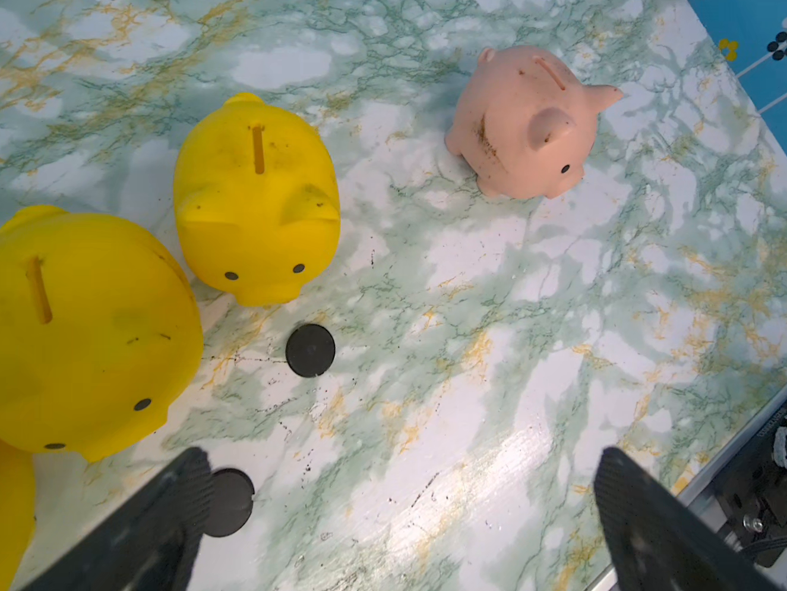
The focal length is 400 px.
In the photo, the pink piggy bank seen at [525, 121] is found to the right of the gripper.
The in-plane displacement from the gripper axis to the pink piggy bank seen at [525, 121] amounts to 9 cm right and 3 cm up.
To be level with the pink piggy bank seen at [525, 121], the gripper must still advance 23 cm.
